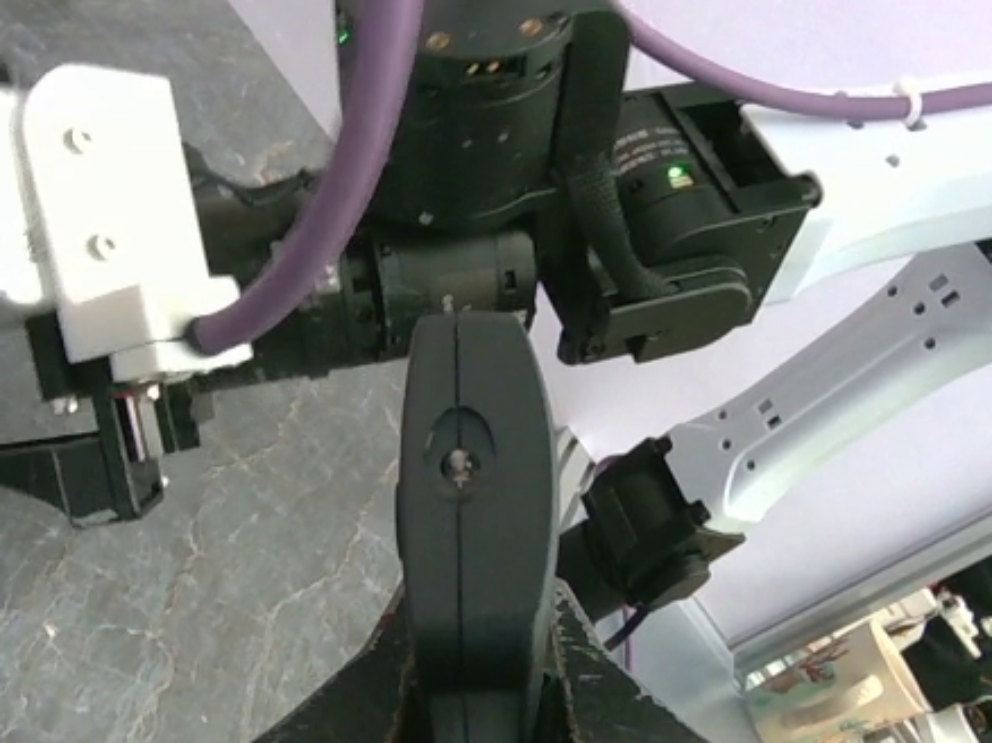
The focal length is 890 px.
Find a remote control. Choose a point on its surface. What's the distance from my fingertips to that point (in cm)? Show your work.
Where the fingertips would meet: at (489, 589), depth: about 14.9 cm
Remote control: at (474, 540), depth: about 7.4 cm
Ahead = object depth - fingertip depth = 7.4 - 14.9 = -7.5 cm
Right of the fingertips: about 0.0 cm
Down from the fingertips: about -1.4 cm
Straight-line distance = sqrt(ahead^2 + right^2 + down^2) = sqrt((-7.5)^2 + 0.0^2 + (-1.4)^2) = 7.6 cm
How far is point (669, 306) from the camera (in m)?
0.27
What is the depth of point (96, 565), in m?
0.34
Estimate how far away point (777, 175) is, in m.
0.28
